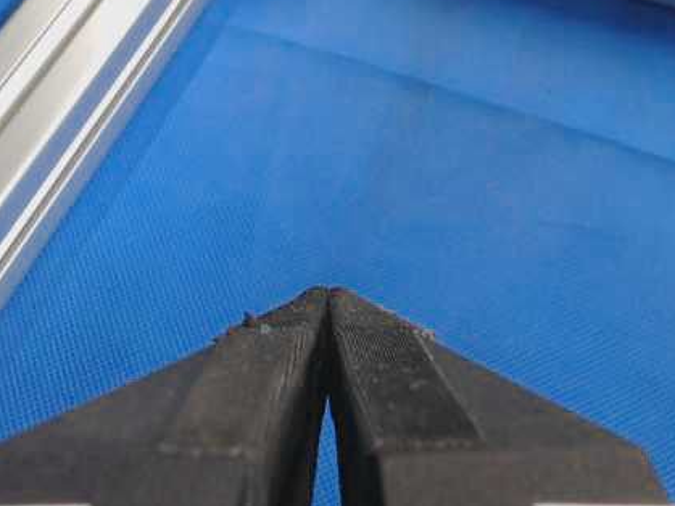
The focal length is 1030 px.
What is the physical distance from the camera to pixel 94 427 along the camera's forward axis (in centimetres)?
8.3

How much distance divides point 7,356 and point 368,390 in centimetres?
14.9

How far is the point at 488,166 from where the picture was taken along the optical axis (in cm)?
26.0

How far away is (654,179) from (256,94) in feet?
0.342

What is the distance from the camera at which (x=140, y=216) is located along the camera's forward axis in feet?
0.808

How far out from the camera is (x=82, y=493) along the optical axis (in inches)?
2.75

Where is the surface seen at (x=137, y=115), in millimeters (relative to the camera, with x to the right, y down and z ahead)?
(-52, -36, 264)

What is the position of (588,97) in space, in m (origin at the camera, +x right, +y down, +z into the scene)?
(0.067, -0.041, 0.276)

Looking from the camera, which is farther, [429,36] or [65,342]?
[429,36]

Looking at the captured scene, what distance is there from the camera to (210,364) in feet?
0.348

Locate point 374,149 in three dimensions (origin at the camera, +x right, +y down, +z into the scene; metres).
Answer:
(0.009, -0.026, 0.262)

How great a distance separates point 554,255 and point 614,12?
92 millimetres

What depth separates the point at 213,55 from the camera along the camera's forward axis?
279 millimetres

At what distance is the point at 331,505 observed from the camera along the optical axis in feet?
0.666

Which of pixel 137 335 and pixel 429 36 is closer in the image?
pixel 137 335

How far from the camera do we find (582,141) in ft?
0.877

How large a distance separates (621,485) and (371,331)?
0.180ft

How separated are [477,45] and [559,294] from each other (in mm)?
83

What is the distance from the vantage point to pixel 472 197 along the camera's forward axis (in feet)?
0.832

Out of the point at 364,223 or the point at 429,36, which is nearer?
the point at 364,223

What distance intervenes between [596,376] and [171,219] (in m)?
0.105
